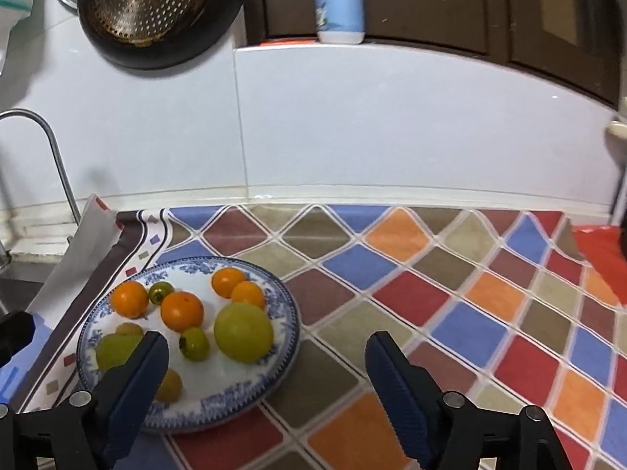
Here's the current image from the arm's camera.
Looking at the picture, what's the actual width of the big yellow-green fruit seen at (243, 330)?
4.9 centimetres, roughly.

